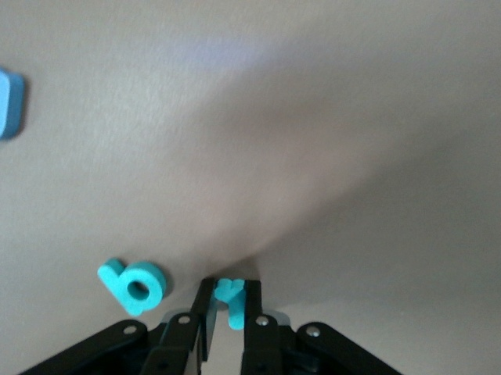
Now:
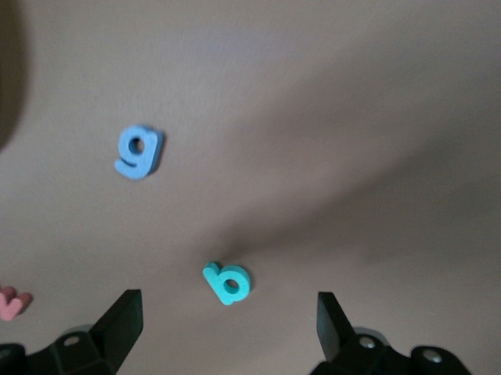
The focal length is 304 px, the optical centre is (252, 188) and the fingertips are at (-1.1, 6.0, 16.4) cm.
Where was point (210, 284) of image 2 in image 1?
[110, 288]
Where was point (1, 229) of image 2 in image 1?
out of view
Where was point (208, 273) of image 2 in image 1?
[106, 272]
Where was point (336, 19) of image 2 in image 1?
out of view
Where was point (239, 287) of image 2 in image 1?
[149, 292]
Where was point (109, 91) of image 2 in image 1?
out of view
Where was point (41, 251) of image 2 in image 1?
out of view
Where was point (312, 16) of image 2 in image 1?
out of view
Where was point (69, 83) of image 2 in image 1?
out of view
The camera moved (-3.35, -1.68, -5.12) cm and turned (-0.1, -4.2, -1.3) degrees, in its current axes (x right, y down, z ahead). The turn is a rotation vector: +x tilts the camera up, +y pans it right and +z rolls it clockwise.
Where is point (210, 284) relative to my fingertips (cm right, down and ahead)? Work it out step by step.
In image 1: (110, 288)
Lens distortion: small
Without the rotation = (110, 288) rotated by (0.1, 4.2, 1.3) degrees = (134, 281)
Parallax in x = 134 - 210 = -76 px
Pixels from centre = 134 - 252 = -118 px
Depth = (focal length * move right - pixels from centre * move ahead) / parallax = (304 * (-3.35) - (-118) * (-5.12)) / (-76) = (-1018.4 - 604.16) / (-76) = -1622.56 / (-76) = 21.3 cm
Right of the camera = (x - centre x) * depth / focal length = (210 - 252) * 21.3 / 304 = -2.9 cm
Down from the camera = (y - centre y) * depth / focal length = (284 - 188) * 21.3 / 304 = 6.7 cm
From the fingertips = (right, down, depth) - fingertips = (-2.9, 6.7, 21.3) - (-1.1, 6.0, 16.4) = (-1.8, 0.7, 4.9) cm
Between the fingers? no
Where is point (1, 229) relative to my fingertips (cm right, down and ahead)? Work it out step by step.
In image 1: out of view, so can't triangulate
Depth by eye ~ 22.1 cm
Right of the camera ~ -18.4 cm
Down from the camera ~ 3.0 cm
From the fingertips = (right, down, depth) - fingertips = (-18.4, 3.0, 22.1) - (-1.1, 6.0, 16.4) = (-17.3, -3.0, 5.7) cm
Between the fingers? no
